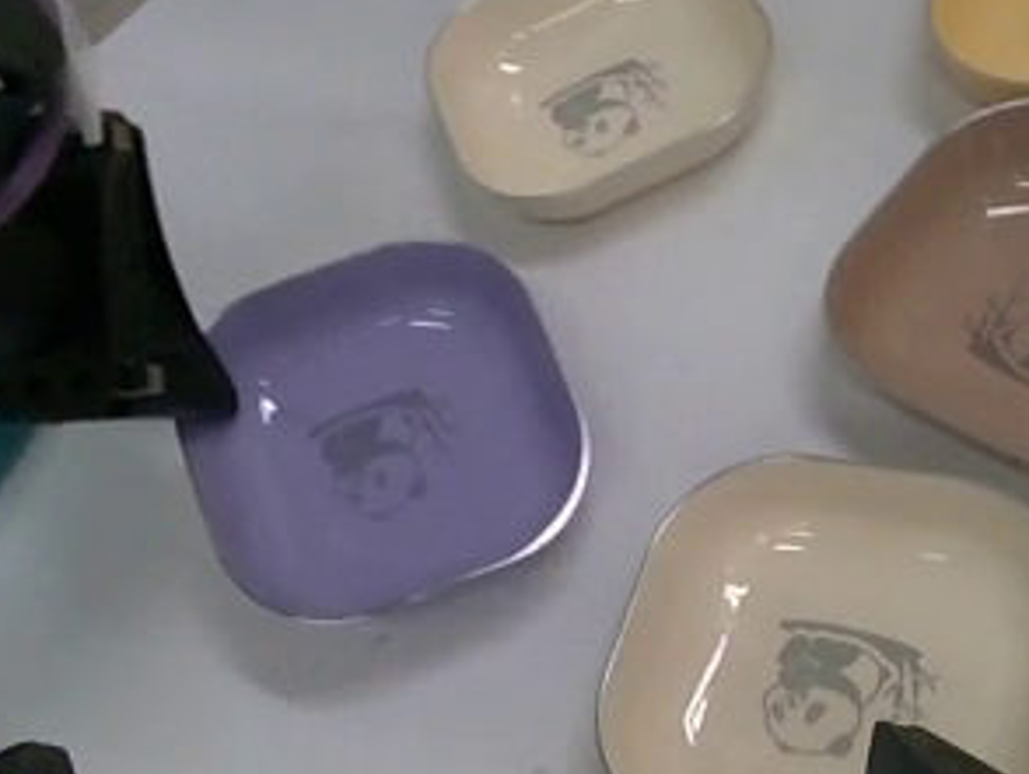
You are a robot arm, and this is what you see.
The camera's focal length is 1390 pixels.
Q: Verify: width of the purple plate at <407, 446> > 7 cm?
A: yes
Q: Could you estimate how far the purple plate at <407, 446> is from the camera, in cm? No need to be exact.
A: roughly 54 cm
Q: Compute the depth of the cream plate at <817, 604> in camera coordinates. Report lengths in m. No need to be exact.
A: roughly 0.49 m
